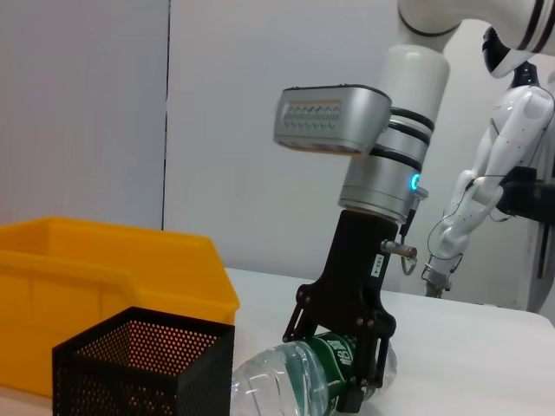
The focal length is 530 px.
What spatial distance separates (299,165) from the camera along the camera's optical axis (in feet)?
2.755

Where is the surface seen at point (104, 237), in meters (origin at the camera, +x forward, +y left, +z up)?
(0.532, 0.168, -0.027)

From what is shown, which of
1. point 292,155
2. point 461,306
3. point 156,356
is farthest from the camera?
point 292,155

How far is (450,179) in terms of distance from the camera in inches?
99.67

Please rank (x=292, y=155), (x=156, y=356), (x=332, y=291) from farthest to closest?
(x=292, y=155)
(x=332, y=291)
(x=156, y=356)

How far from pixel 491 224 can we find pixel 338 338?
2.289m

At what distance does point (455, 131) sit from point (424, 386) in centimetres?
219.5

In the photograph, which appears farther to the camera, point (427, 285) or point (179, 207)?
point (427, 285)

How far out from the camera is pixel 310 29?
80.7cm

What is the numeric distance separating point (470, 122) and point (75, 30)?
7.185 feet

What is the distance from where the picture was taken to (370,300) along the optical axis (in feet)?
1.355

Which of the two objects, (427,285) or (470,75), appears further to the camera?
(470,75)

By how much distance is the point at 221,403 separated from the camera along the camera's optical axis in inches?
12.06

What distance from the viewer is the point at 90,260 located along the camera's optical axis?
53.7 centimetres

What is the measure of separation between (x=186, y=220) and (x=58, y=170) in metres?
0.294

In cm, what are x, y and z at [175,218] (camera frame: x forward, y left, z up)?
(89.7, 16.3, -1.4)

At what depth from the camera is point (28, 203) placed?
0.583 metres

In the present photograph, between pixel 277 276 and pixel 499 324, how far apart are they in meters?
0.317

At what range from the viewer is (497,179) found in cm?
179.4

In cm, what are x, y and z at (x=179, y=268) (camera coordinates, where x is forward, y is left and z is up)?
(50.8, 8.8, -5.6)

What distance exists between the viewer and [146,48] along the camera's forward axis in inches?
31.22

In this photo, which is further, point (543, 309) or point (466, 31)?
point (466, 31)

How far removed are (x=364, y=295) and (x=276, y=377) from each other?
0.333ft
